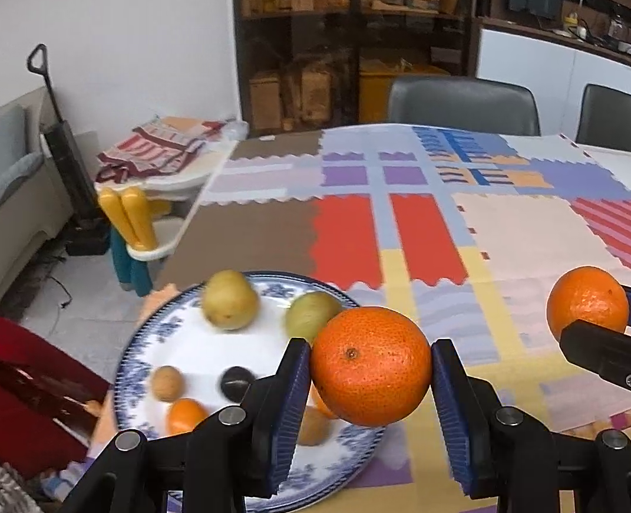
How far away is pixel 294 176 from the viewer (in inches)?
21.11

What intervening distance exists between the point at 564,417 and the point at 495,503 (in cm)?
9.0

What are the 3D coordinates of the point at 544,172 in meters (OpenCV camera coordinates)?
(0.390, -0.148, 0.524)

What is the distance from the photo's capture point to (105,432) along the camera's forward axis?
0.22 metres

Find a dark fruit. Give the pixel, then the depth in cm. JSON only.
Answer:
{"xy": [236, 382], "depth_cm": 23.5}

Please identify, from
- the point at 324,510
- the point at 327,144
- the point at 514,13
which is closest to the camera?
the point at 324,510

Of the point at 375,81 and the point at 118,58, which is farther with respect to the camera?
the point at 118,58

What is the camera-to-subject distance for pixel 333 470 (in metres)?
0.19

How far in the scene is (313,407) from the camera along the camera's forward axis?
0.725 ft

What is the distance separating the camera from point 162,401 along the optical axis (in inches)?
9.46

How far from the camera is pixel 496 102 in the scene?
0.68 meters

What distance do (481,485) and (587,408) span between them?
0.24m

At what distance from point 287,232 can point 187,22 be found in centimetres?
142.1

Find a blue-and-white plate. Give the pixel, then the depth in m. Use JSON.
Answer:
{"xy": [139, 345], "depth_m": 0.277}

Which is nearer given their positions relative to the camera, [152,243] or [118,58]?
[152,243]

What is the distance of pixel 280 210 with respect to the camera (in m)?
0.46

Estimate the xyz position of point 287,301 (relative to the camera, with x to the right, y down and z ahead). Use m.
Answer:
(-0.025, 0.039, 0.321)

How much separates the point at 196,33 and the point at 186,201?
0.77 m

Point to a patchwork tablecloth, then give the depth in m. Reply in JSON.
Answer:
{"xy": [522, 233], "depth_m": 0.387}

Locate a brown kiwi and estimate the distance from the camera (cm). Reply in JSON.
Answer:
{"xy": [167, 382], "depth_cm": 24.0}

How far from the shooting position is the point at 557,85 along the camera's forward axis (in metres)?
0.99
